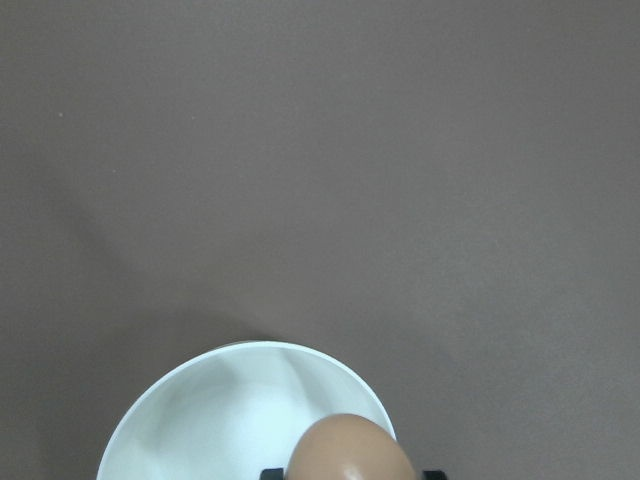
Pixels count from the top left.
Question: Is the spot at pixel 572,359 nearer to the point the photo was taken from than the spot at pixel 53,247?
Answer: No.

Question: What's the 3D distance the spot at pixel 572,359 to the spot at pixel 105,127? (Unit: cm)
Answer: About 27.4 cm.

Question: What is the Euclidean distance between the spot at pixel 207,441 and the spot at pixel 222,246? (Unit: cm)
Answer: About 9.1 cm.

